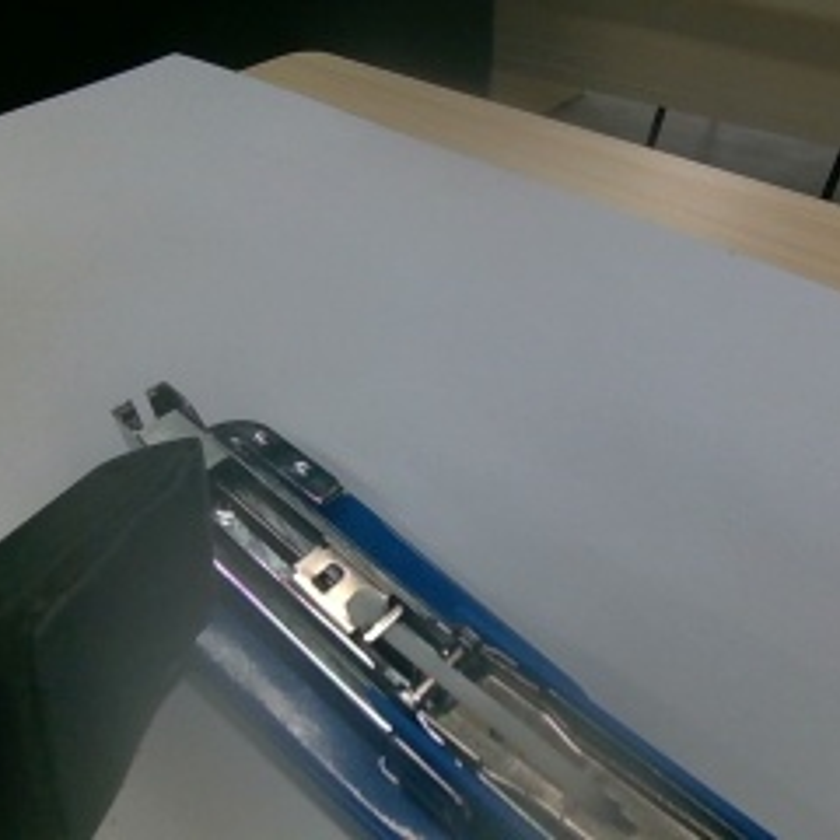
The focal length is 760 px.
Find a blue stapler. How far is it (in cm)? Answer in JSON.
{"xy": [428, 726], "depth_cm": 13.2}
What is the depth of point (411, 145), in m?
0.372
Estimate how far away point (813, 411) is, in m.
0.228
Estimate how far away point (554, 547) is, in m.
0.197
